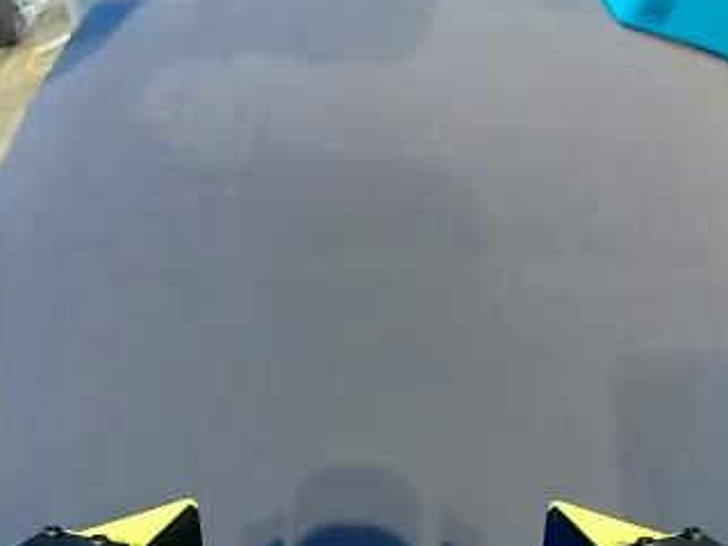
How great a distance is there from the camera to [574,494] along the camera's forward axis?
0.233m

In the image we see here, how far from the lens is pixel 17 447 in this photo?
241 mm

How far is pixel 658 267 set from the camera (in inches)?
11.91

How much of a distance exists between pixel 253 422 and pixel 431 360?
10.8cm

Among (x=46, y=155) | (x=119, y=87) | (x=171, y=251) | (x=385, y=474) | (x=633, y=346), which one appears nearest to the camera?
(x=385, y=474)

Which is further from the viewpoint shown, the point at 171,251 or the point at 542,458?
the point at 171,251

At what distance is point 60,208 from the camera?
326 millimetres

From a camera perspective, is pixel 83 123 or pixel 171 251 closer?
pixel 171 251

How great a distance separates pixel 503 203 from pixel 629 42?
0.318 m

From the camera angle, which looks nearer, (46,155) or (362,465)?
(362,465)

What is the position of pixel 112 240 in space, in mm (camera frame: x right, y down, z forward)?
(-180, -28, 311)

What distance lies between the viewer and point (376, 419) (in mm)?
255

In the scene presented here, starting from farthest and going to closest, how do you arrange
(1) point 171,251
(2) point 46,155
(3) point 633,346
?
(2) point 46,155 → (1) point 171,251 → (3) point 633,346

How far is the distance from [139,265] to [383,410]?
18.8 cm

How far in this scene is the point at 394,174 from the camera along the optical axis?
0.333 meters

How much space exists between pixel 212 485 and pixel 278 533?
46 millimetres

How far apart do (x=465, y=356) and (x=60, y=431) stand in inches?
10.19

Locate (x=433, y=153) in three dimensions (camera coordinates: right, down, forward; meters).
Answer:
(0.050, -0.089, 0.343)

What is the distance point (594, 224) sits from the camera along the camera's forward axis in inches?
12.50

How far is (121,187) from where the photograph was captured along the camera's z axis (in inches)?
13.08

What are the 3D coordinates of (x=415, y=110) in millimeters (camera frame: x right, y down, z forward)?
(40, -130, 364)

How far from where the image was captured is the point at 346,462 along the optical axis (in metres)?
0.244

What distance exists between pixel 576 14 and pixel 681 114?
16.9cm
